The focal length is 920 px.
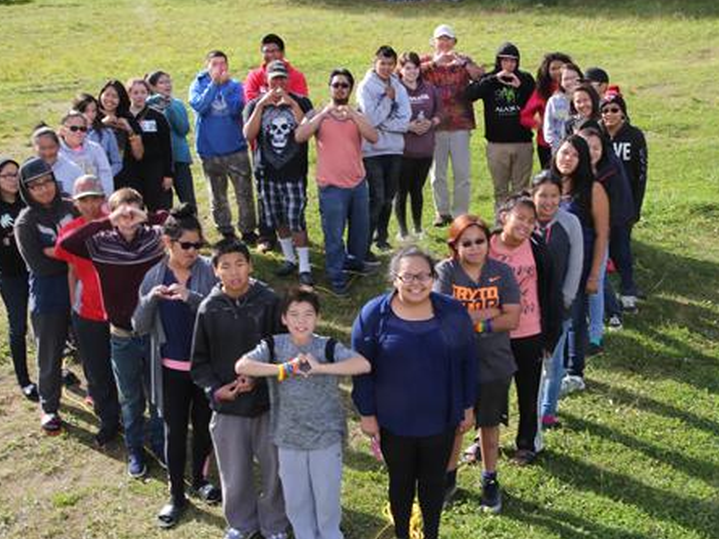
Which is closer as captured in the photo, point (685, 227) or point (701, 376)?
point (701, 376)

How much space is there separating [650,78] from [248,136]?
34.2 ft

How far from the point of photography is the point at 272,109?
8.09 m

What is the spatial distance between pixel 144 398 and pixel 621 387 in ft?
11.5

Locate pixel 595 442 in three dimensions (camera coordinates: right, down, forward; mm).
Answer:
(1583, 1167, 6258)

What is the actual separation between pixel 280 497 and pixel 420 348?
1367 mm

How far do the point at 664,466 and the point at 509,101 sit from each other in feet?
13.9

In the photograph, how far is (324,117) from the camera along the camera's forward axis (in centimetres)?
784

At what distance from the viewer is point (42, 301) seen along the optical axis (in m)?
6.32

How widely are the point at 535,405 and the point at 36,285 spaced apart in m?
3.45

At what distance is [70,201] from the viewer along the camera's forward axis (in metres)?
6.35

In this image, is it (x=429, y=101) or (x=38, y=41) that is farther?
(x=38, y=41)

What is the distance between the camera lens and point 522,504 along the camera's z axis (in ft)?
18.5

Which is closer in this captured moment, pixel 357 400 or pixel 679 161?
pixel 357 400

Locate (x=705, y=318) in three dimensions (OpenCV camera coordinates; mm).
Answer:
(2967, 418, 8042)

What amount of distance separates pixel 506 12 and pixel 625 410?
18084 mm

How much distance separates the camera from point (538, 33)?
2036 centimetres

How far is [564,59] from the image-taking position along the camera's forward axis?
865cm

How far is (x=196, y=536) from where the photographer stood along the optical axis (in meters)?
5.40

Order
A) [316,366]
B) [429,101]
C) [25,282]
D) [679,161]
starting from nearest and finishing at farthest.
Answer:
[316,366], [25,282], [429,101], [679,161]

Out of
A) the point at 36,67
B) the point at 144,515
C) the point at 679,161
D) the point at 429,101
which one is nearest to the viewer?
the point at 144,515

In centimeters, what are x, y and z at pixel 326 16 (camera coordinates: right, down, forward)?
(-84, -637, 2322)

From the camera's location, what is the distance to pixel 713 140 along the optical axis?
13.0m
